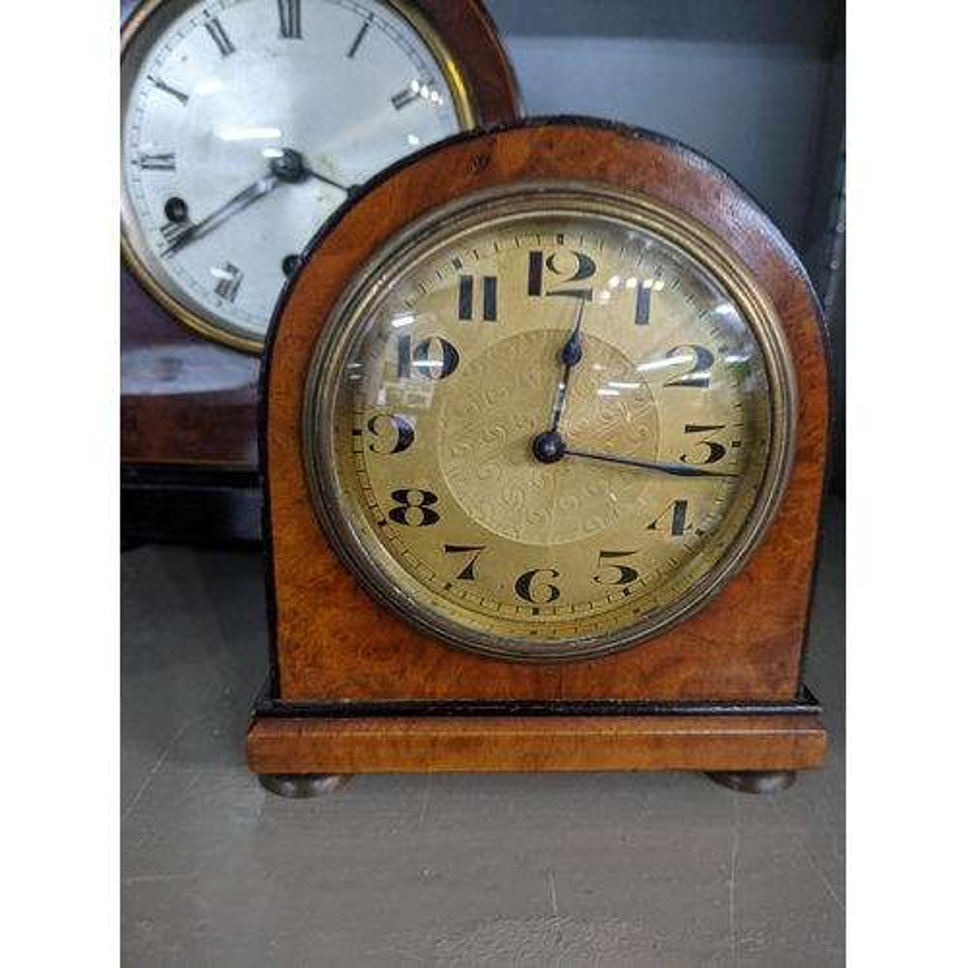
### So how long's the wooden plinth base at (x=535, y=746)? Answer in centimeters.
15.4 centimeters

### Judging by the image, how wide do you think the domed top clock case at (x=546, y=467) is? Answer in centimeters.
14.1 centimeters

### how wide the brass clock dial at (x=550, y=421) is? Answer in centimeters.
12.6 centimeters

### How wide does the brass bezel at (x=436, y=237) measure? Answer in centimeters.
12.2 centimeters

